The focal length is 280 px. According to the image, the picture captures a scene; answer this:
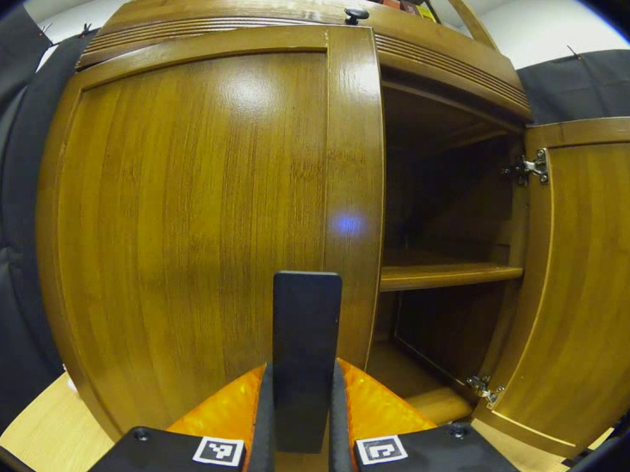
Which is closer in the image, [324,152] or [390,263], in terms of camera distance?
[324,152]

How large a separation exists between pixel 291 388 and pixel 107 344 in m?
0.175

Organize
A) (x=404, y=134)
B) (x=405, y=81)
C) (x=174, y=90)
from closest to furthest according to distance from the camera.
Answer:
1. (x=174, y=90)
2. (x=405, y=81)
3. (x=404, y=134)

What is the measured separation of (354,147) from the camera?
163 mm

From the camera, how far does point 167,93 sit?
0.156 m

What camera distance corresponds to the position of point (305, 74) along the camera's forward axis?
0.518 feet

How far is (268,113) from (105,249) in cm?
16.4

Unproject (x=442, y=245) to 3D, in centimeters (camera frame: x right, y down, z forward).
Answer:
(24.8, 2.0, 49.3)

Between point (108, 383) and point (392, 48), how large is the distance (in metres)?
0.489

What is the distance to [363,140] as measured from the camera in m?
0.162

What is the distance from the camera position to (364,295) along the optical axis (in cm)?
16.4

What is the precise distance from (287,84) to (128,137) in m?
0.125

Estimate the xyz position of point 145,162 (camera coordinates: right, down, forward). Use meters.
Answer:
(-0.118, -0.059, 0.161)

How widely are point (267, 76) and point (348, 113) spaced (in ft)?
0.208

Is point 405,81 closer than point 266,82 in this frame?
No

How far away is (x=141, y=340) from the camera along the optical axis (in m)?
0.169

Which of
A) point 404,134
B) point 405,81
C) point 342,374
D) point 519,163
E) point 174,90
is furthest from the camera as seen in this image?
point 404,134

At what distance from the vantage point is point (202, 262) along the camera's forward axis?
0.167 metres

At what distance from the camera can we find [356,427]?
0.074 m

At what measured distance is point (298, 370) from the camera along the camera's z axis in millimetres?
121

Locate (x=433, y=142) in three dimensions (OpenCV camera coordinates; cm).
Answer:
(22.0, -19.6, 44.9)

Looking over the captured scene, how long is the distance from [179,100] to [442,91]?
26.8 cm

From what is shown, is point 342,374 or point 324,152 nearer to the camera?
point 342,374
